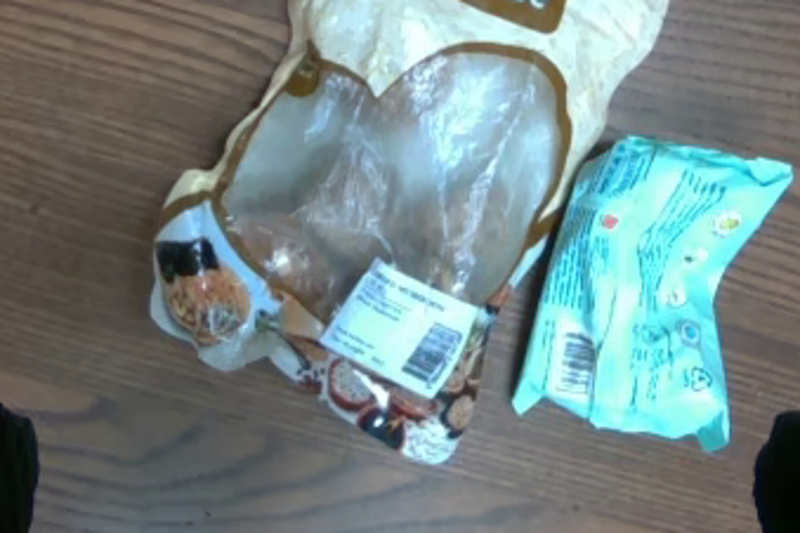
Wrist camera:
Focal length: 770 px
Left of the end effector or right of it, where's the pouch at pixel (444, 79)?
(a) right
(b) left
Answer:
a
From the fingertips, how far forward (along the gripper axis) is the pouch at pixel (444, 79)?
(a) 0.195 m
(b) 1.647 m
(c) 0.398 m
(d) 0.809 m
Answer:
a
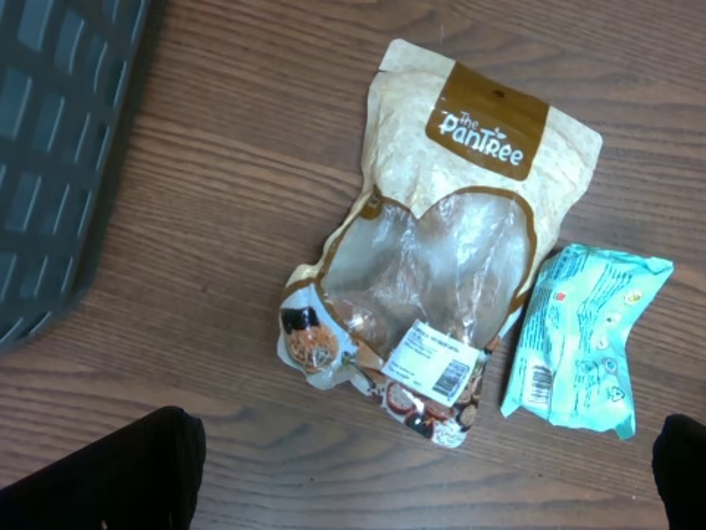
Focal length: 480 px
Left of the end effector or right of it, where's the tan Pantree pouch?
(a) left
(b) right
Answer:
b
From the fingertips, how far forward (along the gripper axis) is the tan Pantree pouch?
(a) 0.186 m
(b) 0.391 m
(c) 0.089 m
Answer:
a
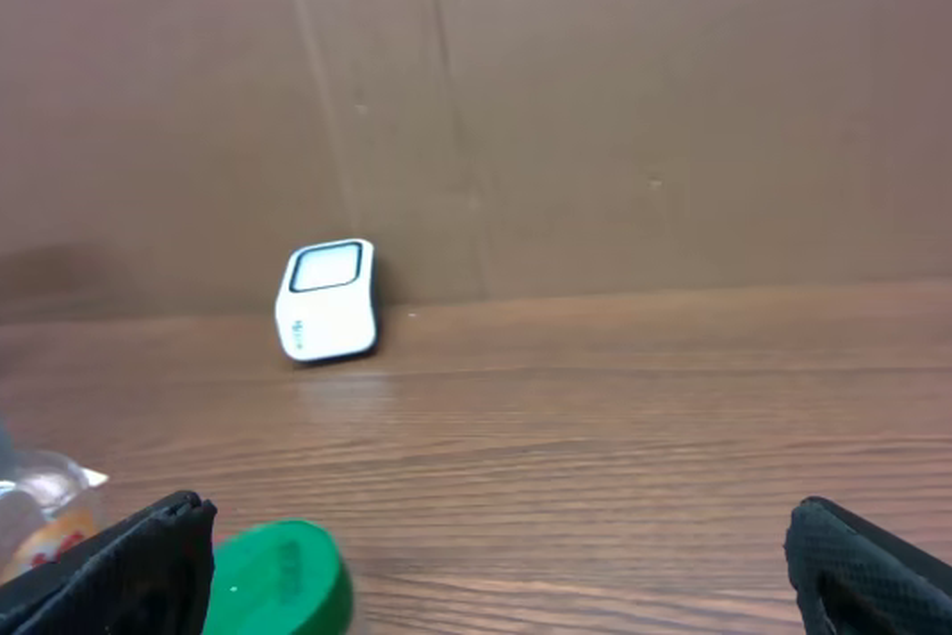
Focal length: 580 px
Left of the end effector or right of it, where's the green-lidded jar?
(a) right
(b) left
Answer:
b
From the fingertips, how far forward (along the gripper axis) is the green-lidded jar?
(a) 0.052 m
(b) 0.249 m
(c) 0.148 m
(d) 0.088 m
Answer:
d
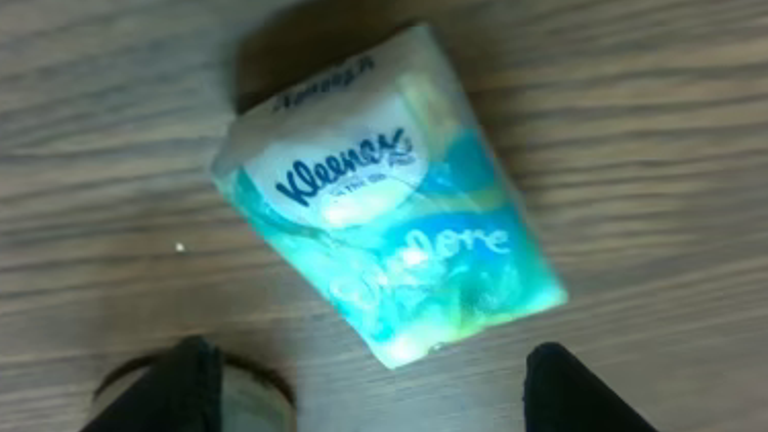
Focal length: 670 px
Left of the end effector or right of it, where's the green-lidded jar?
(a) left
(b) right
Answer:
a
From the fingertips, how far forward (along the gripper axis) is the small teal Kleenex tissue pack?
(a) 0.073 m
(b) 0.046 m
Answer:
b
